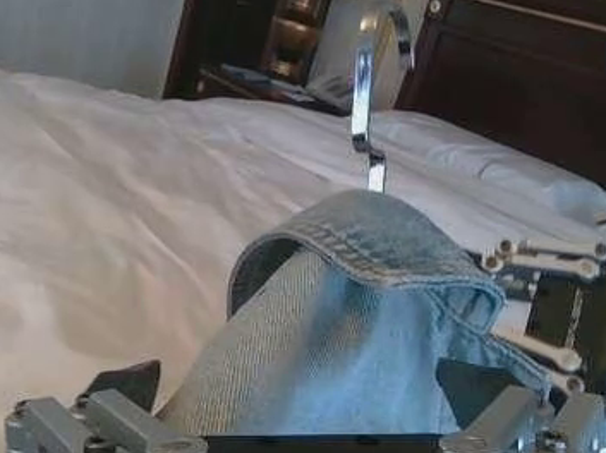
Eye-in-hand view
Question: distance camera the spot at pixel (x=115, y=78)
A rough figure will do.
Answer: About 3.7 m.

Question: Give me the depth of the spot at pixel (x=536, y=88). A rough figure will do.
Answer: About 2.2 m.

Question: the depth at the spot at pixel (x=539, y=26)? A rough figure will do.
Answer: About 2.2 m.

